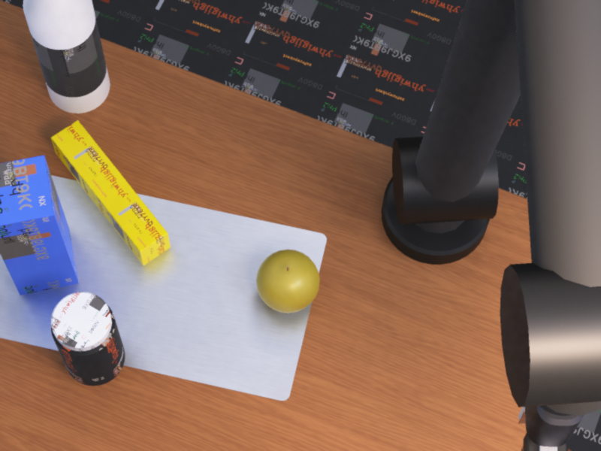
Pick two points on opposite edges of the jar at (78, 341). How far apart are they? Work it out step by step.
Real size ≈ 6.5 cm
Edges: (58, 348), (117, 329)
Apparent size = √((117 - 58)² + (348 - 329)²) = 62 px
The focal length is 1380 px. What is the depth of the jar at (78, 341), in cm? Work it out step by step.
Distance from the camera = focal length × real size / apparent size = 1380 × 6.5 / 62 = 144.7 cm
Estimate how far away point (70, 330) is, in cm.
143.9
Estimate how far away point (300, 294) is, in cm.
154.2
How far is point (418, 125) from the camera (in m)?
2.507
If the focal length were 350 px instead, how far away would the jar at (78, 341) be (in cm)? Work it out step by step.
Distance from the camera = focal length × real size / apparent size = 350 × 6.5 / 62 = 36.7 cm
